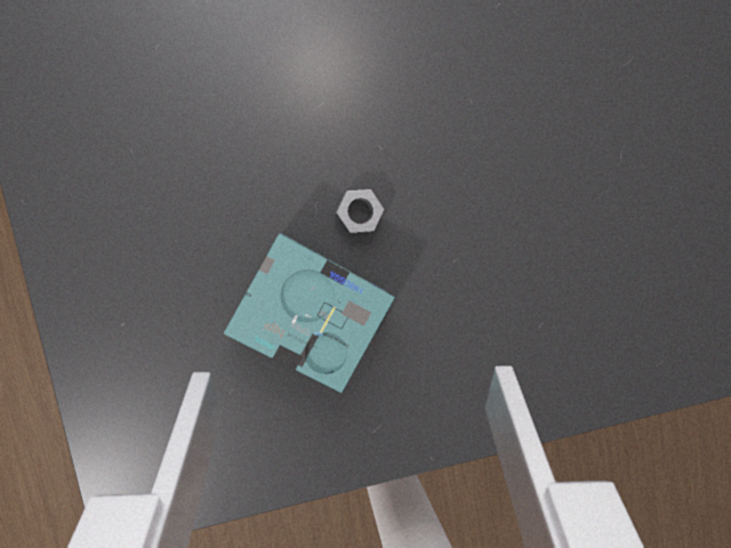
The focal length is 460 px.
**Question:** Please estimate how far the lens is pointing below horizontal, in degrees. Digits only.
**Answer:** 80

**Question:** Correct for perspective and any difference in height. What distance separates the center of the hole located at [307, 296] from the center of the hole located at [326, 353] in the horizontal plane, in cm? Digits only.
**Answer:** 5.3

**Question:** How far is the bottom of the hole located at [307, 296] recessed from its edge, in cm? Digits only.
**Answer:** 0.4

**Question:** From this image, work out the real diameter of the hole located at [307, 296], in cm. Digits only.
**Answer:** 4.6

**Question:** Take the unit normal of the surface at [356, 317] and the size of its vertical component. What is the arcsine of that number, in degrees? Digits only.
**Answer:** 90

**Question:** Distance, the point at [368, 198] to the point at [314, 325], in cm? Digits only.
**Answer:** 12.9

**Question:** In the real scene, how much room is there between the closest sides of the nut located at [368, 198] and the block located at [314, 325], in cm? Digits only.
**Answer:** 3.2

